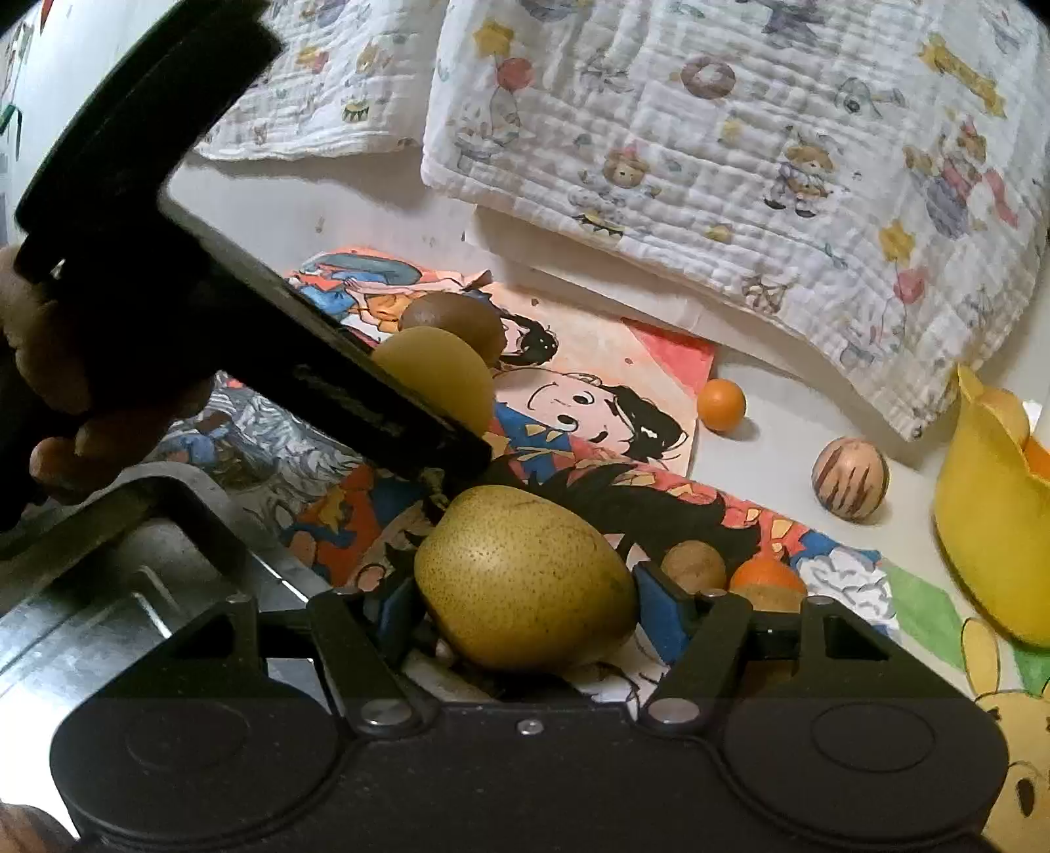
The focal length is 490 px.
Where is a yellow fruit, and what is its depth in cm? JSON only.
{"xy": [519, 581], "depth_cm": 11.3}
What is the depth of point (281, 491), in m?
0.192
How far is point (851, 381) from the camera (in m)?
0.294
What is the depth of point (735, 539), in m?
0.218
